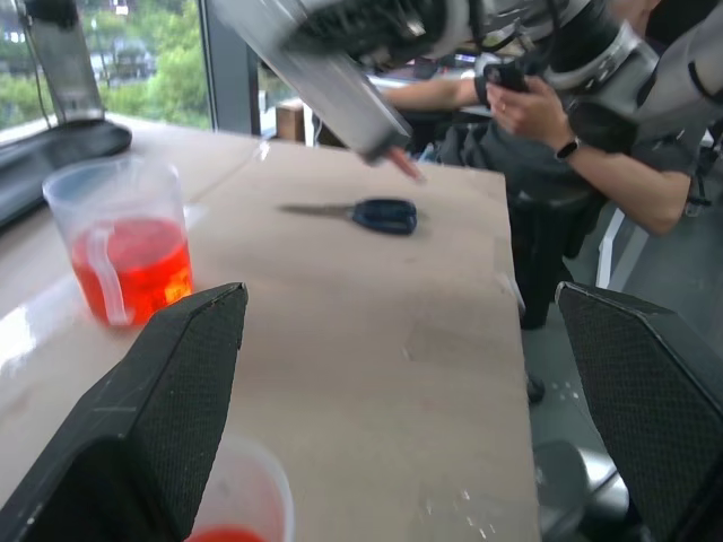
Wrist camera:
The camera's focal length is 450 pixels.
distance from camera to the spot at pixel (432, 413)? In mm, please. Estimated at 284 mm.
distance from camera to the spot at pixel (432, 517)? In mm, please. Estimated at 228 mm.
distance from camera to the spot at pixel (12, 280)? In mm, please. Estimated at 339 mm.
